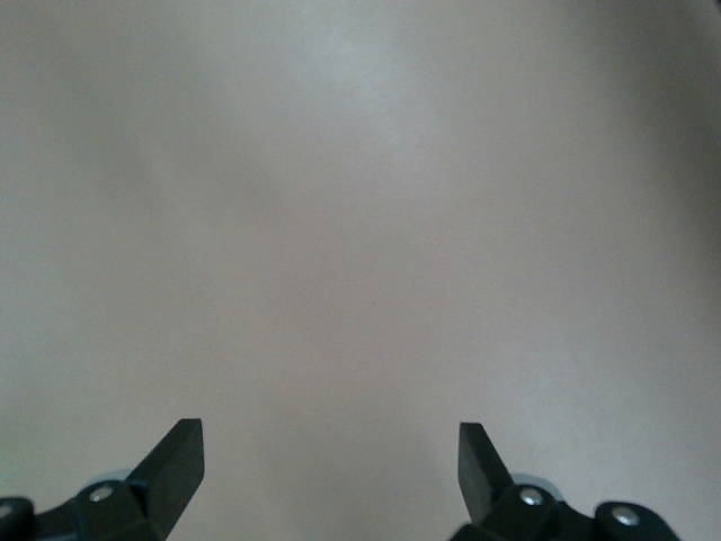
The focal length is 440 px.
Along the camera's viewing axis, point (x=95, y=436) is 45.6 centimetres out.
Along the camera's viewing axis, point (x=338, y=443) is 44.5 centimetres out.
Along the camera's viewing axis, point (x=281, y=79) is 42.6 centimetres out.
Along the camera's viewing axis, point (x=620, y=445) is 43.3 centimetres out.
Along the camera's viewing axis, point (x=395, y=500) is 44.6 centimetres out.
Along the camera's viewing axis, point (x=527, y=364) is 43.2 centimetres out.
